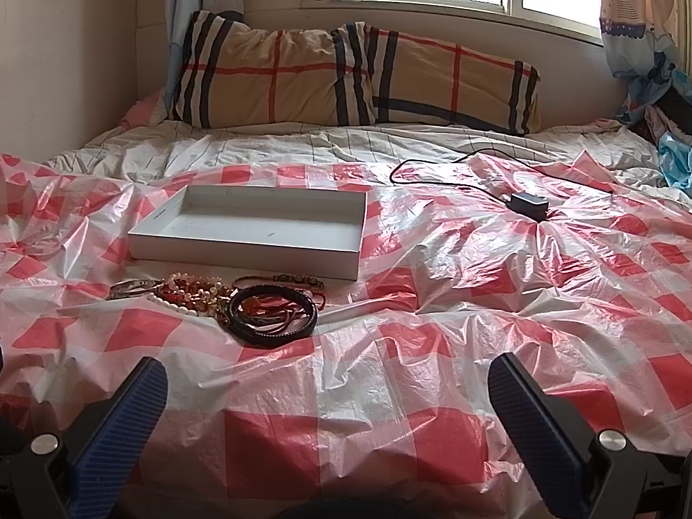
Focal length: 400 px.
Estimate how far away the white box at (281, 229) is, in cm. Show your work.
Real span ≈ 30.2 cm
Endpoints: (145, 218), (362, 236)
Span in the image = √((362 - 145)² + (236 - 218)²) = 218 px
Depth = focal length · real span / span in the image = 400 · 30.2 / 218 = 55.4 cm
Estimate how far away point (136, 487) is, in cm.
20.0
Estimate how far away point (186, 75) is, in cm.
112.6
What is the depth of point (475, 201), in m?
0.626
